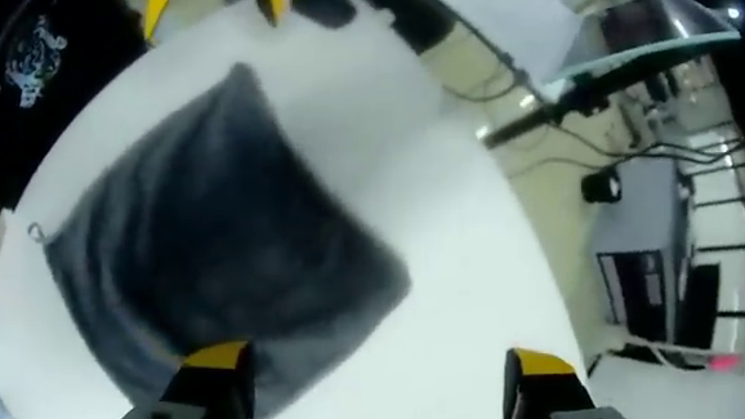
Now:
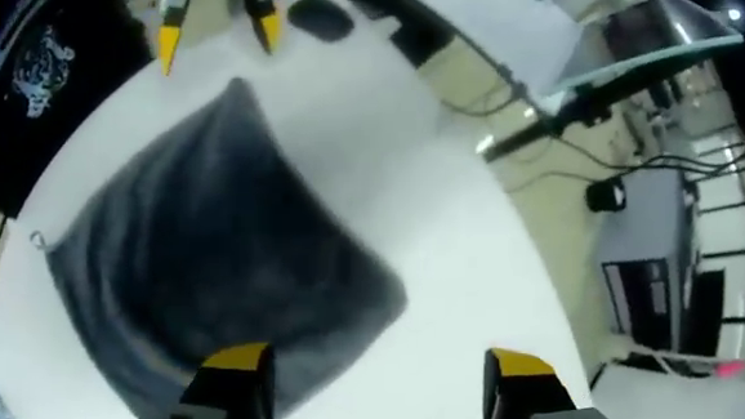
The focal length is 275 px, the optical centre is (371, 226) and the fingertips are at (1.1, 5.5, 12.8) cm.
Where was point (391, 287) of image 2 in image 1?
[394, 270]
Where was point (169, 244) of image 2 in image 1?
[172, 228]
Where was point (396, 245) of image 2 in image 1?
[399, 229]
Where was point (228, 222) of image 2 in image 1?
[233, 205]
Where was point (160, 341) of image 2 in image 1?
[163, 329]
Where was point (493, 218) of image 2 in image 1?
[495, 207]
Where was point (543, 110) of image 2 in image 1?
[544, 97]
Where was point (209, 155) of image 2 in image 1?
[213, 138]
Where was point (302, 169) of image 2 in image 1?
[306, 153]
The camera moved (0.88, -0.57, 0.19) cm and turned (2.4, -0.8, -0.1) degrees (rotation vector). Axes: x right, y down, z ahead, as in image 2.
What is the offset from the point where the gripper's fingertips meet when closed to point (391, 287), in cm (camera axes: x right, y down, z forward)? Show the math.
Same point in image 1: (394, 270)
Lens distortion: small
Corrected for the turn = (394, 270) rotated by (-2.4, 0.8, 0.1) degrees = (398, 282)
Shift in x = 398 - 391 = 7 px, too small to triangulate
Depth by eye ≈ 28.5 cm
Right of the camera = (x - centre x) · depth / focal length = (391 - 371) · 28.5 / 275 = 2.1 cm
Down from the camera = (y - centre y) · depth / focal length = (287 - 226) · 28.5 / 275 = 6.3 cm
From the fingertips = (right, down, depth) - fingertips = (2.1, 6.3, 28.5) - (1.1, 5.5, 12.8) = (1.0, 0.8, 15.7) cm
Is that point where the fingertips would close? no
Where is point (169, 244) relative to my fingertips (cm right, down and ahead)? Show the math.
Same point in image 1: (172, 228)
Lens distortion: too large to triangulate
Depth by eye ≈ 21.9 cm
Right of the camera ≈ -20.2 cm
Down from the camera ≈ 1.7 cm
From the fingertips = (right, down, depth) - fingertips = (-20.2, 1.7, 21.9) - (1.1, 5.5, 12.8) = (-21.3, -3.8, 9.1) cm
Is that point where the fingertips would close? no
